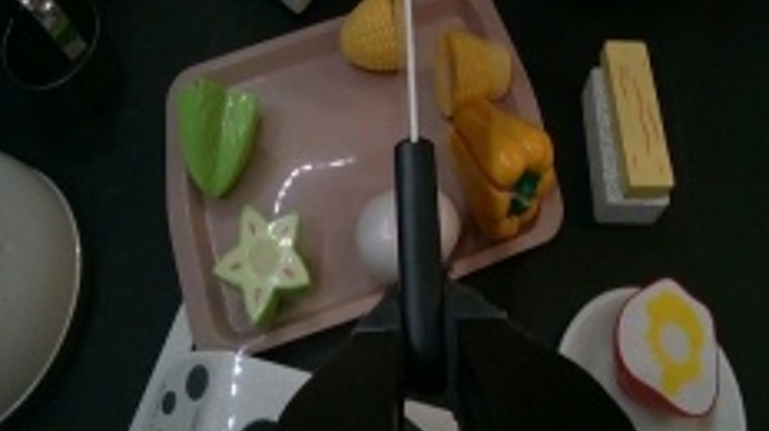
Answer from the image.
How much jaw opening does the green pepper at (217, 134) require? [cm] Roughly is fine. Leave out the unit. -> 4
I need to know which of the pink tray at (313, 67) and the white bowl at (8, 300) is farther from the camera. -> pink tray
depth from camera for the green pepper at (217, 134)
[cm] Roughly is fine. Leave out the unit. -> 27
